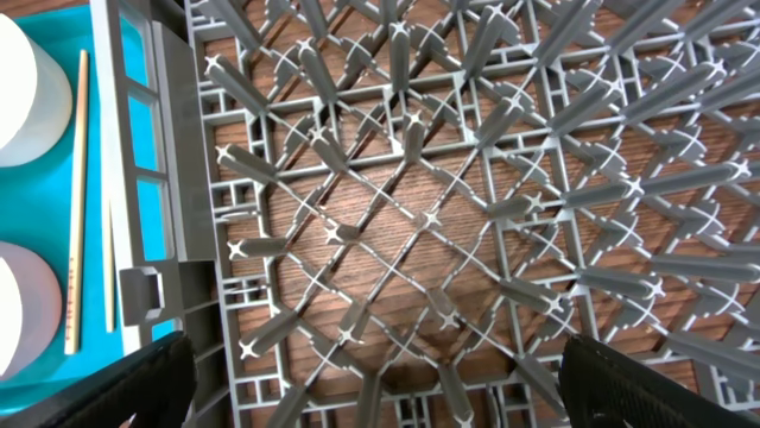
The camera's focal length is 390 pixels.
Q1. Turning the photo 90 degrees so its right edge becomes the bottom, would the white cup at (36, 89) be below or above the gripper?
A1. above

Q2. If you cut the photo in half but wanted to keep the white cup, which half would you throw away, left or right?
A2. right

